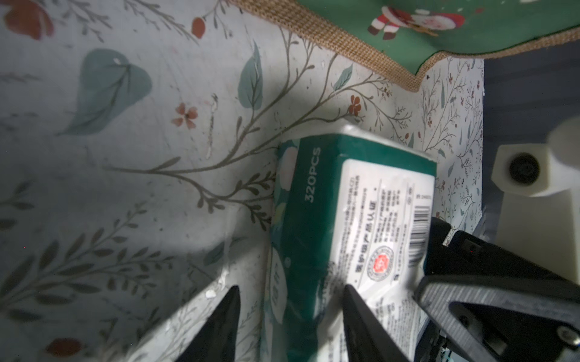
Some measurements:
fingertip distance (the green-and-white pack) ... 2 in
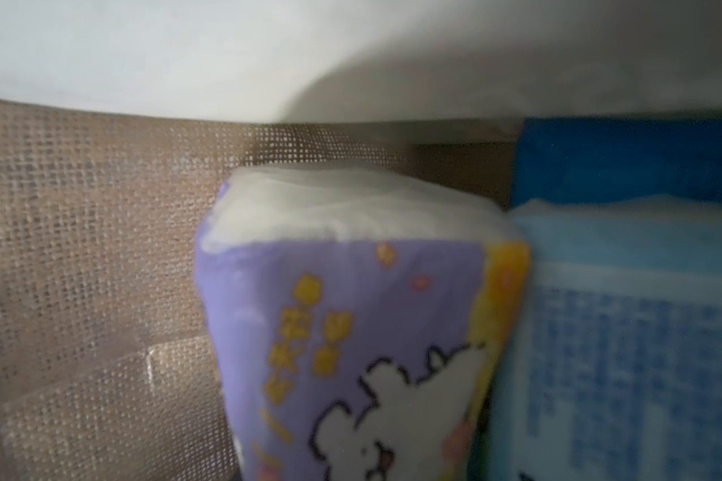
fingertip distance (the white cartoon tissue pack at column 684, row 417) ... 3 in
